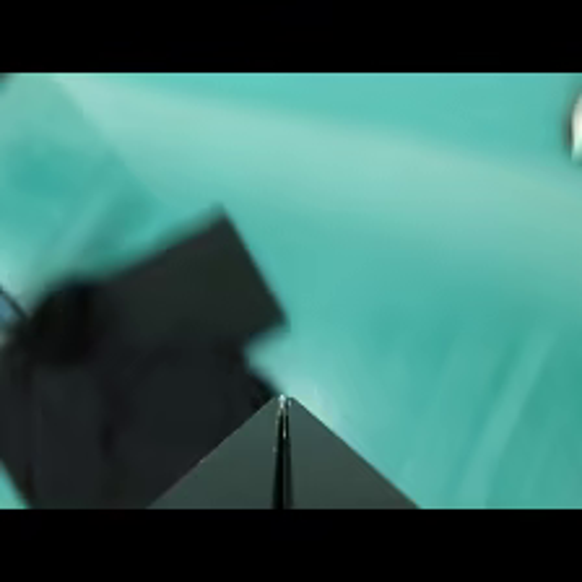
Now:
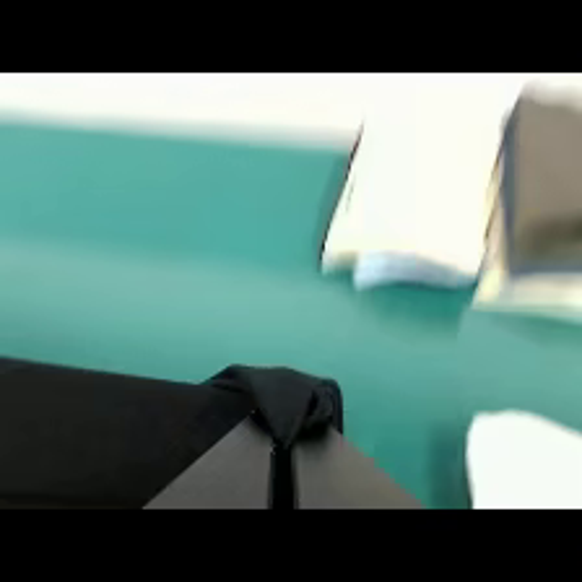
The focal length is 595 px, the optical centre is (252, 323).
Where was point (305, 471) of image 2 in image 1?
on the gripper
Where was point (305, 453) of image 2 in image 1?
on the gripper
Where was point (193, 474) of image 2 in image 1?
on the gripper
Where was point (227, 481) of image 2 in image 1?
on the gripper
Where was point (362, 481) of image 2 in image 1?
on the gripper
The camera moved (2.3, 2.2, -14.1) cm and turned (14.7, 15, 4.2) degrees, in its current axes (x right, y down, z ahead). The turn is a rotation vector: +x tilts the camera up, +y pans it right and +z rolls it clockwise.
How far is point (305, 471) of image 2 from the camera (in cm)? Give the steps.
Same point in image 1: it moves with the camera, so can't triangulate
Depth ~ 12.0 cm
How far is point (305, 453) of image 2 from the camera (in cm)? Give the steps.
Same point in image 1: it moves with the camera, so can't triangulate
Depth ~ 12.8 cm
